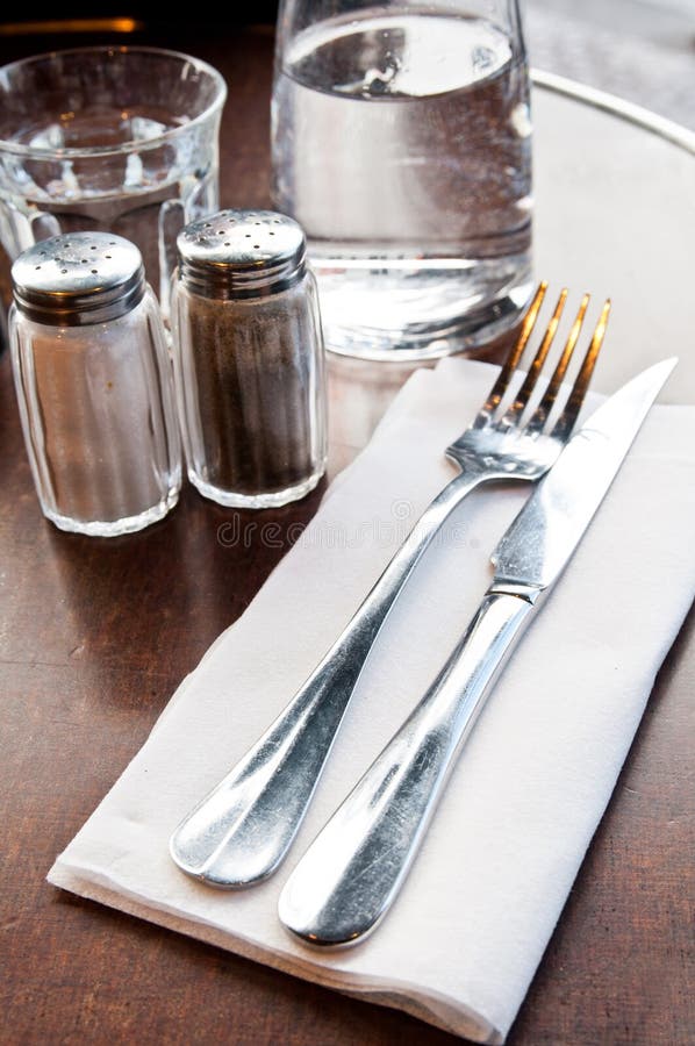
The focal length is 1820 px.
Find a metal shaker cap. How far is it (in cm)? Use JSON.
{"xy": [78, 279], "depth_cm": 48.3}
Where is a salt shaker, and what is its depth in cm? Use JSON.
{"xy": [93, 384], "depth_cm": 49.8}
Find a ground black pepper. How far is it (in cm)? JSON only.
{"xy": [250, 360], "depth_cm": 50.6}
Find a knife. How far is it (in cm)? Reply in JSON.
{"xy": [460, 689], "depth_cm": 44.9}
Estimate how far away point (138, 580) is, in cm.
51.1
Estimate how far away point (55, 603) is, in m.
0.504
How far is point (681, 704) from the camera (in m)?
0.466
